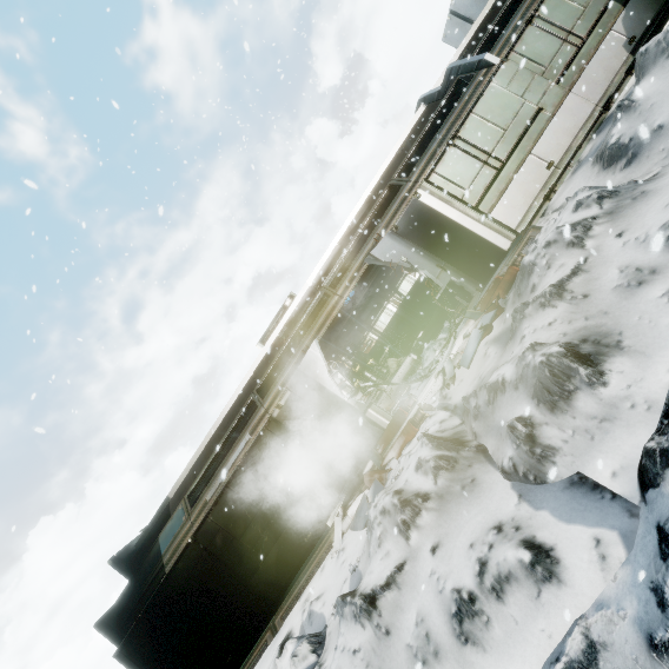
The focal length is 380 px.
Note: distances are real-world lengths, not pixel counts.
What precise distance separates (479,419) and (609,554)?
2.53m

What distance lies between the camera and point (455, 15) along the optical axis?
17.3 metres

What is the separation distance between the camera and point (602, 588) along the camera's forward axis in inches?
123

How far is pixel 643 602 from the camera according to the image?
2746 mm

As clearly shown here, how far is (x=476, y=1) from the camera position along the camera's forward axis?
53.1ft

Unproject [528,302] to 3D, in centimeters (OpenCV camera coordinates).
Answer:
(288, -48, 563)

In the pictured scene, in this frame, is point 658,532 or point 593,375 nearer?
point 658,532

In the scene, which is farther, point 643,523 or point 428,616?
point 428,616

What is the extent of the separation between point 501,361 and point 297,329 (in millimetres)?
6343

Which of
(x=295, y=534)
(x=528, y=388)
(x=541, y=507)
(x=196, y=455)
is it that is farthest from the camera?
(x=196, y=455)

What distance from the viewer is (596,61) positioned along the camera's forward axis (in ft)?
30.2

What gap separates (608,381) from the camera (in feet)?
13.7

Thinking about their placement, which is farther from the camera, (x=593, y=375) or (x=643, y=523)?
(x=593, y=375)

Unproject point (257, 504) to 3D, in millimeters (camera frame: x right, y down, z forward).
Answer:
(-1925, 4238, 9421)

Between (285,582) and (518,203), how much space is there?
1088 cm

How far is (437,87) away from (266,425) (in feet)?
37.6

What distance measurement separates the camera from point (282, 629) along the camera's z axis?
327 inches

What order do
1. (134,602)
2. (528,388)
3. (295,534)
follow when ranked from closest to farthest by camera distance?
(528,388), (295,534), (134,602)

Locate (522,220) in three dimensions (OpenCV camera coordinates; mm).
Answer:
(4565, -2766, 9189)

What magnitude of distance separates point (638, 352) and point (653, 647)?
2727mm

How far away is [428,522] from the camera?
16.6 feet

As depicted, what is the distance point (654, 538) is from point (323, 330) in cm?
758

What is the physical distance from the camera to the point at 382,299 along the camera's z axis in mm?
17761
